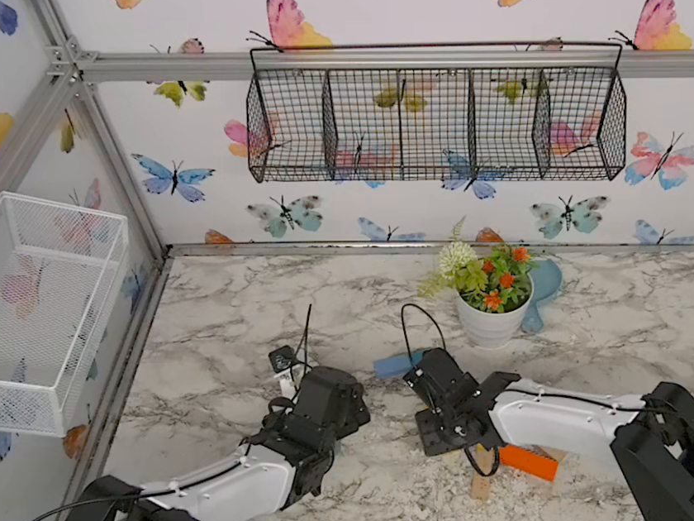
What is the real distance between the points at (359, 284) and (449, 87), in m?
0.406
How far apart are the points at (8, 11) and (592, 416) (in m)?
0.921
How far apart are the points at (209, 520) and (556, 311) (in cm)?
77.5
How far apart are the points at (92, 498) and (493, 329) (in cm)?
69.9
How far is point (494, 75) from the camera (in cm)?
95.1
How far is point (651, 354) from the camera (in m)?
1.084
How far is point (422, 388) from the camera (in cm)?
78.8
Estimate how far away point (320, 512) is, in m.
0.905
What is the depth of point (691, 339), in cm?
110.5
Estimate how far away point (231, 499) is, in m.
0.547
